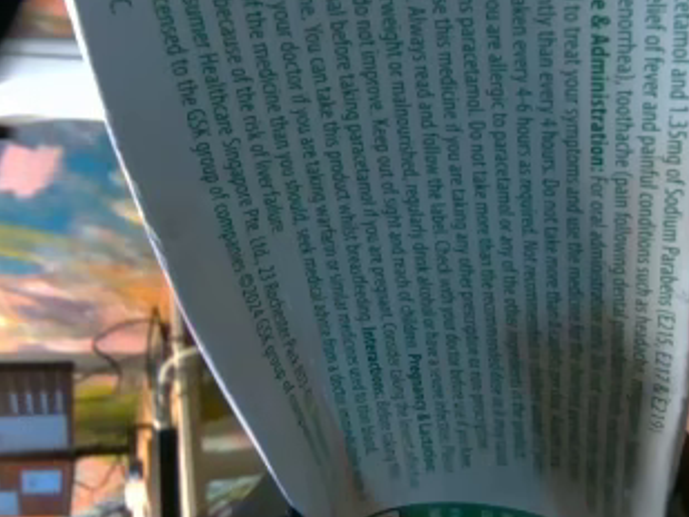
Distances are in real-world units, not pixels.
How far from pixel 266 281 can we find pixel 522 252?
0.075ft

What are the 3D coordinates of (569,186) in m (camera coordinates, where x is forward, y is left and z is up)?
(0.058, -0.019, 0.006)

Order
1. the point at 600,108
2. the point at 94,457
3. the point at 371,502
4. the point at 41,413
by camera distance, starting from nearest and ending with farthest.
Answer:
the point at 600,108 → the point at 371,502 → the point at 41,413 → the point at 94,457

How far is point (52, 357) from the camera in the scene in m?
1.858

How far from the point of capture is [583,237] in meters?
0.060

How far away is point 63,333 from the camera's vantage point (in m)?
1.783

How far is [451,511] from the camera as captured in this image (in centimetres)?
7.4

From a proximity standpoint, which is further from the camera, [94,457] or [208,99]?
[94,457]

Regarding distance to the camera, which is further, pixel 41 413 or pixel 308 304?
pixel 41 413

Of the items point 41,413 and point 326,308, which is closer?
point 326,308

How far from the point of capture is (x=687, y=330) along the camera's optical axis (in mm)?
61

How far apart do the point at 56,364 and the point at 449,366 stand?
155.1 cm

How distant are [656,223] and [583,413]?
0.020m

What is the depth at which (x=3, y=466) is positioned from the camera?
6.416 feet

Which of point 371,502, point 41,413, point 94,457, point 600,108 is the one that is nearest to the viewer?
point 600,108

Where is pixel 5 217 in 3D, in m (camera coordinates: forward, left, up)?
(1.419, 0.592, 0.077)

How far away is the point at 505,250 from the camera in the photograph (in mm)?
62

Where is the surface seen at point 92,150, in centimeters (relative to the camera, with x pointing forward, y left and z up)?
(129.7, 41.0, 18.4)

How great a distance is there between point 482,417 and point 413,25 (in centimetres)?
3.7

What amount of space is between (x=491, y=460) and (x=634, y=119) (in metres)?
0.036

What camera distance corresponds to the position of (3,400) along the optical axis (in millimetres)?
1585

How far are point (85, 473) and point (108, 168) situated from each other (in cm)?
108.9

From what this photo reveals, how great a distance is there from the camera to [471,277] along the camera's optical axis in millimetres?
63
